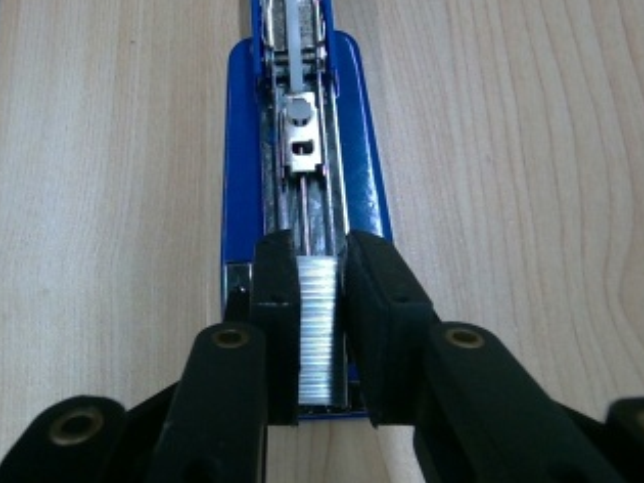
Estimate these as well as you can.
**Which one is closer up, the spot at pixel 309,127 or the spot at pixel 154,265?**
The spot at pixel 309,127

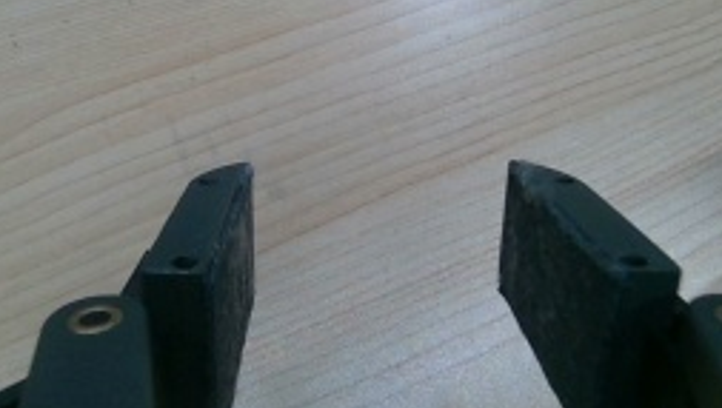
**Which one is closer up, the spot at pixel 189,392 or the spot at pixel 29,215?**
The spot at pixel 189,392

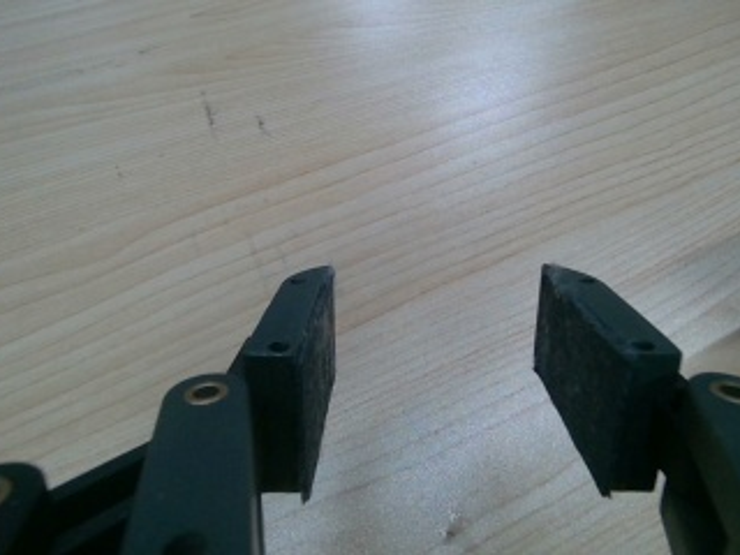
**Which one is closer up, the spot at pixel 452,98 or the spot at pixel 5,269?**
The spot at pixel 5,269

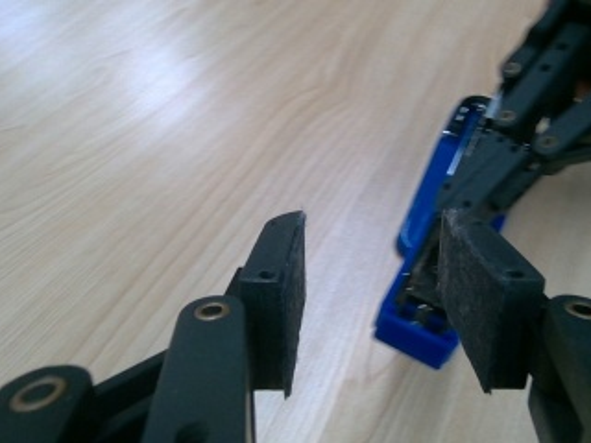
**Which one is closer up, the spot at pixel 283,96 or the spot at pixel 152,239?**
The spot at pixel 152,239

